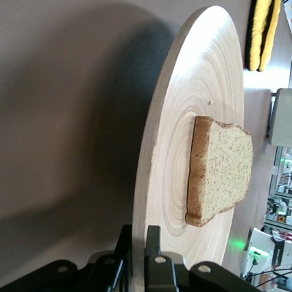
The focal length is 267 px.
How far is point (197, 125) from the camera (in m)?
0.275
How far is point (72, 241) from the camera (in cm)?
19.2
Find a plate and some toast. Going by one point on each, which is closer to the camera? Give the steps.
Plate: pixel (210, 73), depth ≈ 26.8 cm
Toast: pixel (220, 168), depth ≈ 30.4 cm
Comparison: 26.8 < 30.4
Answer: plate
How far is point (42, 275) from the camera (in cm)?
10.8
